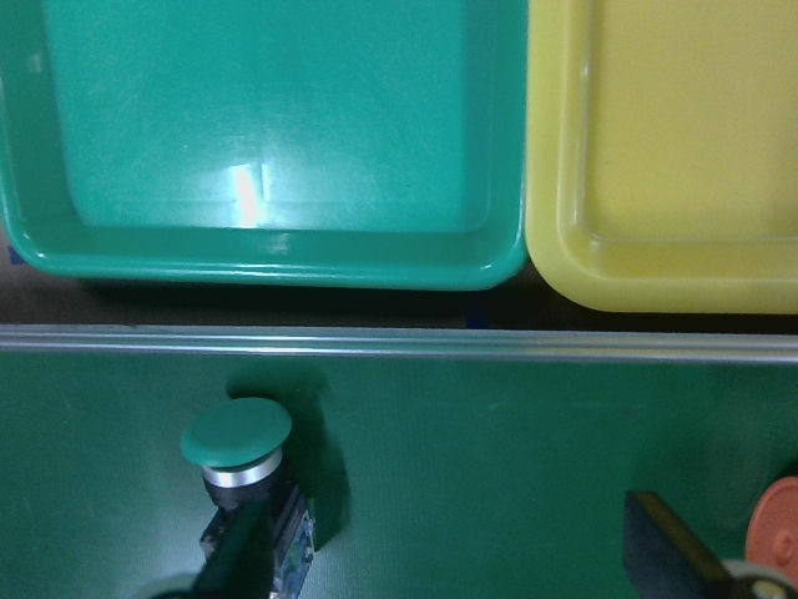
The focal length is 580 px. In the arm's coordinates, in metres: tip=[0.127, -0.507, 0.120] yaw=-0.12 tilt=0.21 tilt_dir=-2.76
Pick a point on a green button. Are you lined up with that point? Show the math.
Green button: at (245, 429)
Where the gripper would land: (461, 427)
Gap right in the image ≈ -0.080 m
Gap up in the image ≈ -0.002 m
Image right, in the arm's axes = (cos(yaw), sin(yaw)) = (cos(-0.12), sin(-0.12)) = (0.993, -0.120)
Image up, in the arm's axes = (-sin(yaw), cos(yaw)) = (0.120, 0.993)
Move = gap right × image right + gap up × image up = -0.080 × (0.993, -0.120) + (-0.002) × (0.120, 0.993) = (-0.080, 0.008) m
Target = tip + move = (0.127, -0.507) + (-0.080, 0.008) = (0.047, -0.499) m
Distance to move = √((-0.080)² + 0.008²) = 0.080 m
Lined up (within 0.02 m)? 0.080 ≥ 0.02, so no
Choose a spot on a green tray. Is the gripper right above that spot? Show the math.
Green tray: at (297, 142)
Where the gripper would land: (461, 427)
Gap right in the image ≈ -0.080 m
Gap up in the image ≈ 0.105 m
Image right, in the arm's axes = (cos(yaw), sin(yaw)) = (cos(-0.12), sin(-0.12)) = (0.993, -0.120)
Image up, in the arm's axes = (-sin(yaw), cos(yaw)) = (0.120, 0.993)
Move = gap right × image right + gap up × image up = -0.080 × (0.993, -0.120) + 0.105 × (0.120, 0.993) = (-0.067, 0.114) m
Target = tip + move = (0.127, -0.507) + (-0.067, 0.114) = (0.060, -0.393) m
Distance to move = √((-0.067)² + 0.114²) = 0.132 m
Lined up (within 0.02 m)? 0.132 ≥ 0.02, so no
